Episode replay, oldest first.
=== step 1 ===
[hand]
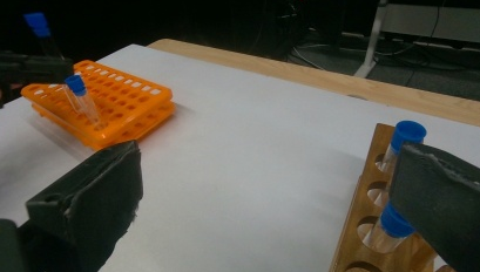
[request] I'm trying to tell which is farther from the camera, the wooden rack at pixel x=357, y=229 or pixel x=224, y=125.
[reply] pixel x=224, y=125
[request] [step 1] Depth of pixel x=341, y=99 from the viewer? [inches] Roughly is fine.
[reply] 15 inches, roughly.
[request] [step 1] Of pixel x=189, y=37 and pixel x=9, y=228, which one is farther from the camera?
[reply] Probably pixel x=189, y=37.
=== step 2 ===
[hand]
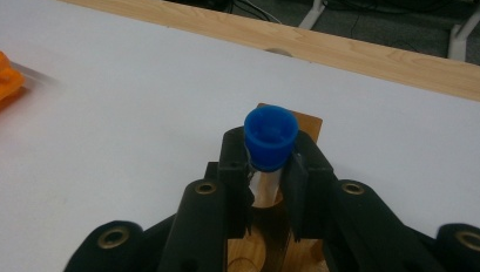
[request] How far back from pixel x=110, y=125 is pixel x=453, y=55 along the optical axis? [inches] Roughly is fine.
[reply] About 37 inches.
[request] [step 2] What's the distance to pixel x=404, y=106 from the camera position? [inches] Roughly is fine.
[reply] Its depth is about 10 inches.
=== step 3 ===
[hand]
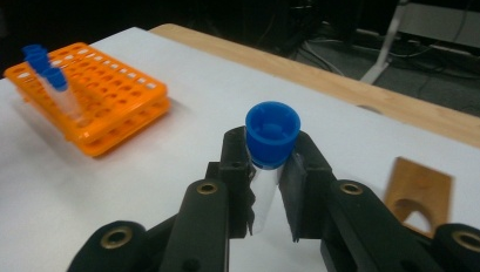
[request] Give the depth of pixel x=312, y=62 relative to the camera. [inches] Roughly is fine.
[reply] Estimated at 66 inches.
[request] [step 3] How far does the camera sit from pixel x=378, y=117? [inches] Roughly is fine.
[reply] About 13 inches from the camera.
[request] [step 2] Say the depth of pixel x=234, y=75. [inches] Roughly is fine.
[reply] It's 11 inches away.
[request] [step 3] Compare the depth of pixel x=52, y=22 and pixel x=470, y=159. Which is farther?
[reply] Pixel x=52, y=22 is the farther one.
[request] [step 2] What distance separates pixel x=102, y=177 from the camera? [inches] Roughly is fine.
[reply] I'd say 8 inches.
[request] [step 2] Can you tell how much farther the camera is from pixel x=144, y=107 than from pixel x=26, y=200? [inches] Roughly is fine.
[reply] The gap is 2 inches.
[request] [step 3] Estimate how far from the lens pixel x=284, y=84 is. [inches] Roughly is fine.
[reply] Estimated at 16 inches.
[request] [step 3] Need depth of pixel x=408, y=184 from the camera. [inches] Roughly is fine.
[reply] Maybe 6 inches.
